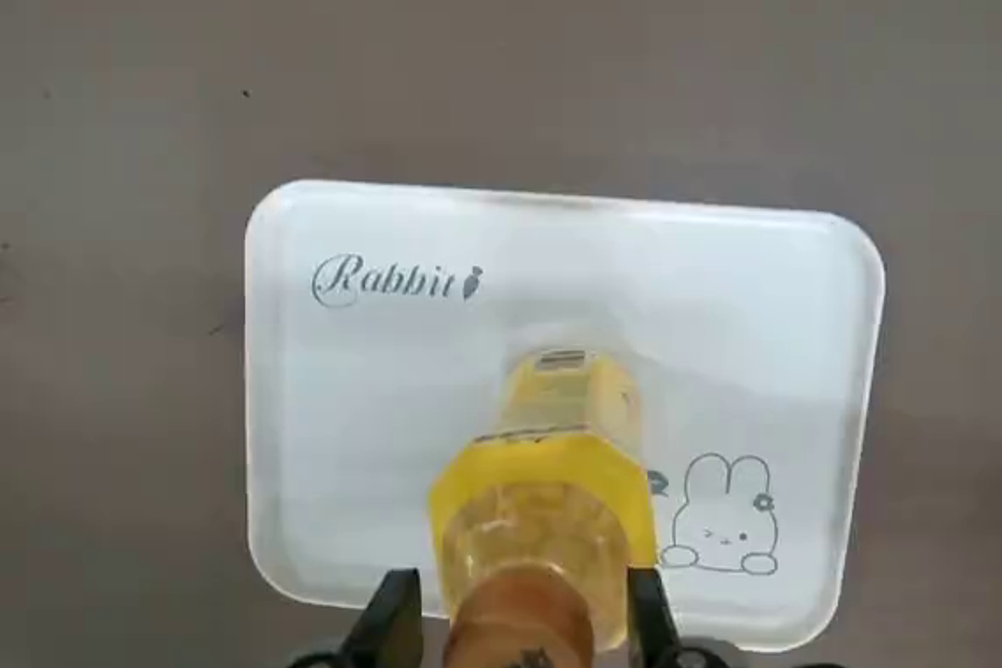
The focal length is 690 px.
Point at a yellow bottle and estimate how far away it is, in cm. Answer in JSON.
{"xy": [540, 512], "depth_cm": 16.4}
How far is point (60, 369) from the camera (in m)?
0.363
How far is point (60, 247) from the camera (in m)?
0.352
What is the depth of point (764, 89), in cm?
31.1
